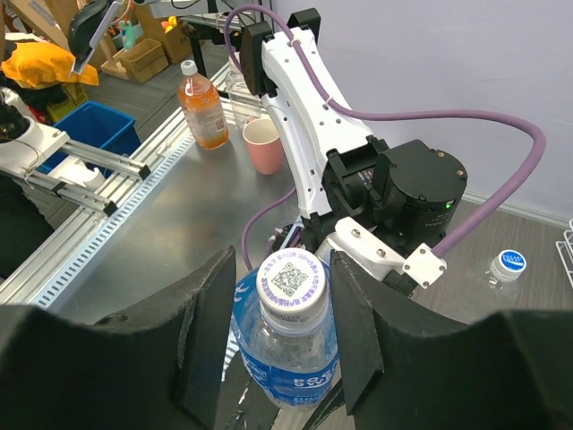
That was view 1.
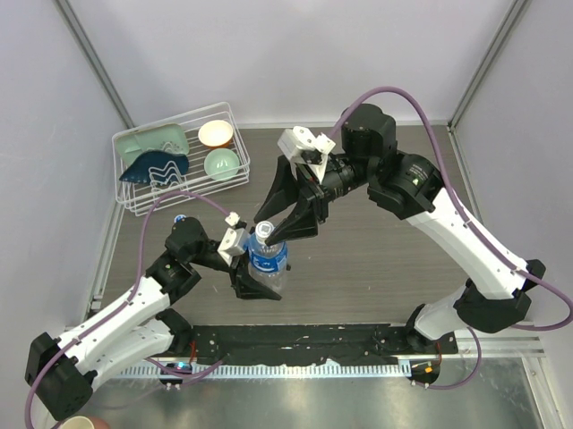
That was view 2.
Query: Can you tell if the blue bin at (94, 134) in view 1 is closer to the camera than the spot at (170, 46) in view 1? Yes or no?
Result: yes
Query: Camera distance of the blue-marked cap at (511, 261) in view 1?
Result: around 40.0 cm
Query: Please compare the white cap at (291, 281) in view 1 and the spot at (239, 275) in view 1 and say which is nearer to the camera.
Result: the white cap at (291, 281) in view 1
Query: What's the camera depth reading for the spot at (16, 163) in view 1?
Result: around 81.0 cm
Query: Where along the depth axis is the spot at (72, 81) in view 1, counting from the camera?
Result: around 211.1 cm
